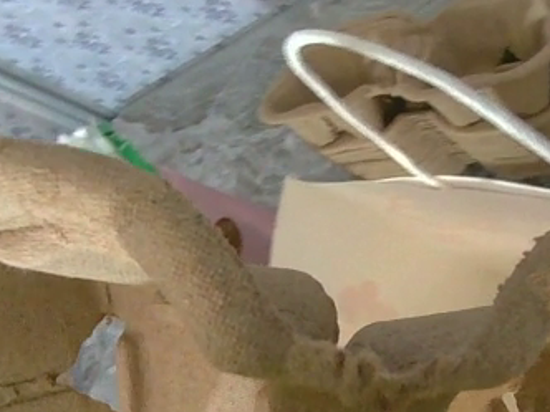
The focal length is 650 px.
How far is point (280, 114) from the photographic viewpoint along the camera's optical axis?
0.445 meters

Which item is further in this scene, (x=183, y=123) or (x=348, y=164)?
(x=183, y=123)

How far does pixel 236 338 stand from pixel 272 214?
585 millimetres

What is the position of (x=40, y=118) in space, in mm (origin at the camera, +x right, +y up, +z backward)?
(-334, 125, -982)

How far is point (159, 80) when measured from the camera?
3.101 ft

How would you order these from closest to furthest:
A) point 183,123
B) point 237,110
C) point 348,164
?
point 348,164 < point 237,110 < point 183,123

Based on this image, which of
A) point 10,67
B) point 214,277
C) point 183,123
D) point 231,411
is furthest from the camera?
point 10,67

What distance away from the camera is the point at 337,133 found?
1.476 ft

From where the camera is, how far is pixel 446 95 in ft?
1.202

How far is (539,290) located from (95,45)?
882 millimetres

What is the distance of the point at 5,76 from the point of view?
0.937 metres

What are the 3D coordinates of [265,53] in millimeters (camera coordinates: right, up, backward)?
(-9, 180, -784)

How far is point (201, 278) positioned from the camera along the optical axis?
0.073 m

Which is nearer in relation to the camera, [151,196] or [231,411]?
[151,196]

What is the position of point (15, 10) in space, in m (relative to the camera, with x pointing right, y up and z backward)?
(-0.312, 0.236, -0.837)

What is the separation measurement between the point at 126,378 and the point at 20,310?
24 mm

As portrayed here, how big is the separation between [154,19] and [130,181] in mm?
804

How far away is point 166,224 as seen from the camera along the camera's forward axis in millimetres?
75

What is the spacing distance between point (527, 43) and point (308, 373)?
0.374 meters

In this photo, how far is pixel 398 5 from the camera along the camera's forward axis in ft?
2.123

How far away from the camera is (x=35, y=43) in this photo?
0.893m

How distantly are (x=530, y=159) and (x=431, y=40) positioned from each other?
0.100 meters

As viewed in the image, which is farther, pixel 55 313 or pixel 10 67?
pixel 10 67
